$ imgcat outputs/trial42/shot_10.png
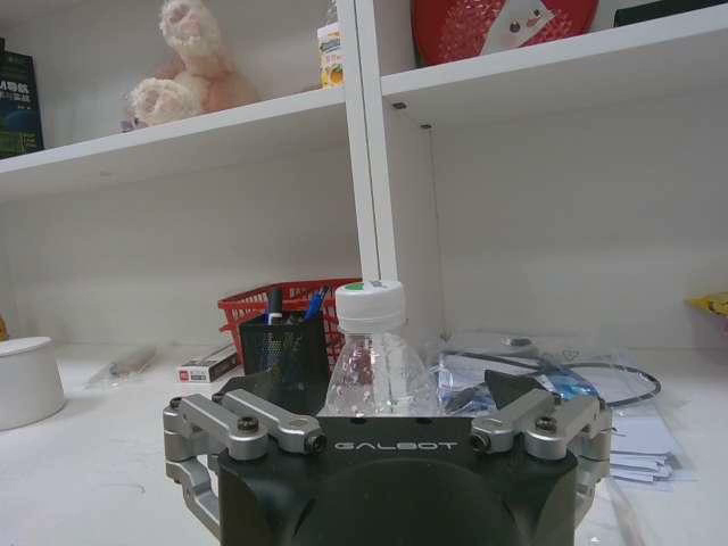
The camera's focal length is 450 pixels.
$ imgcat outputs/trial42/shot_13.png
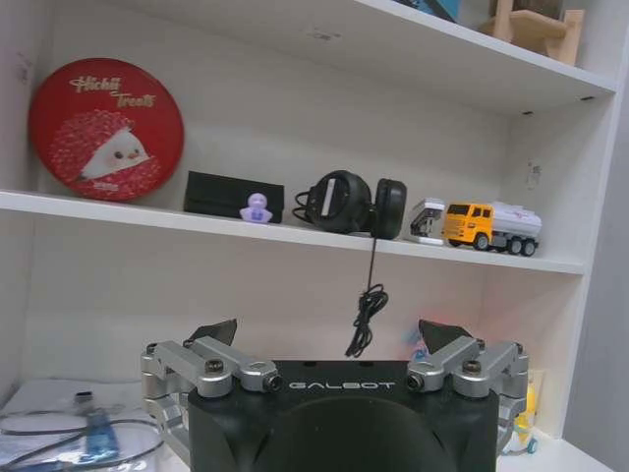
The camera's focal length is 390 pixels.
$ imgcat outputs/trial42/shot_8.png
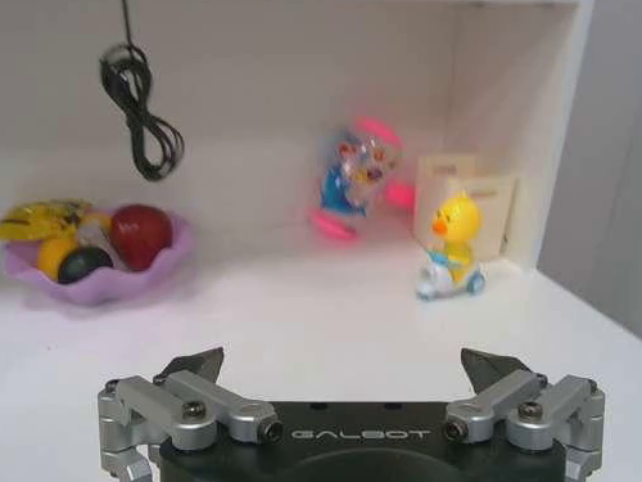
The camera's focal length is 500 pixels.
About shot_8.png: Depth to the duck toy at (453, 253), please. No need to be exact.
23 in

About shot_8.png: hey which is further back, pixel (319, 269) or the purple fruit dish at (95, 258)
pixel (319, 269)

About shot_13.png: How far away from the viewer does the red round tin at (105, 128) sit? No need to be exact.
23 in

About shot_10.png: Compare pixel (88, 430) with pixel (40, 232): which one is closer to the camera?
pixel (88, 430)

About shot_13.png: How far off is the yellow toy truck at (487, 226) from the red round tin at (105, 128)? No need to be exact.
27 in

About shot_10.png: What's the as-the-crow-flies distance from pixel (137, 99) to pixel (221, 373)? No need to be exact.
15 in

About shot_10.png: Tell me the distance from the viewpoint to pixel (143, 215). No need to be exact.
34 in

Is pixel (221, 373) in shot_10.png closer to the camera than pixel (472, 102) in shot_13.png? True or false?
true

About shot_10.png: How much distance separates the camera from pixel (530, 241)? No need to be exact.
25 in

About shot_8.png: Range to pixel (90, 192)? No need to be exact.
27 in

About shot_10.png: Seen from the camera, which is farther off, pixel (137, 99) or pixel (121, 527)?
pixel (137, 99)

